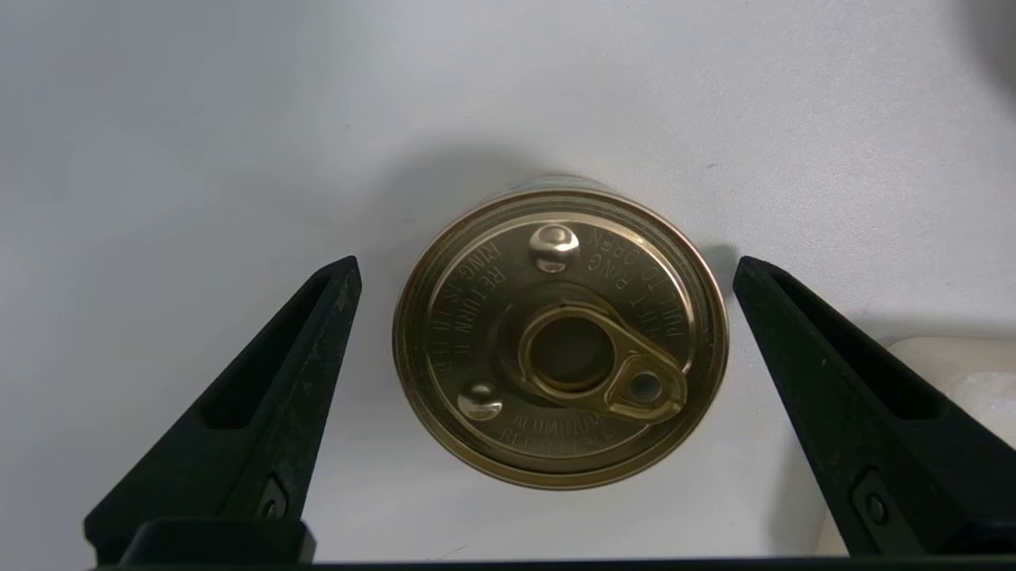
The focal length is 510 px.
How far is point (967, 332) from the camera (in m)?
0.133
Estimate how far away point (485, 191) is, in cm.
13.2
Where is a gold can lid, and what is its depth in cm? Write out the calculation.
Position in the image: (559, 339)
Endpoints: (420, 259), (701, 417)
Size in the image = sqrt((701 - 420)**2 + (417 - 259)**2) = 322 px
True size ~ 6.6 cm
Distance from the camera = focal length * true size / size in the image = 510 * 6.6 / 322 = 10.5 cm
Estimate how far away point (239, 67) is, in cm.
12.8
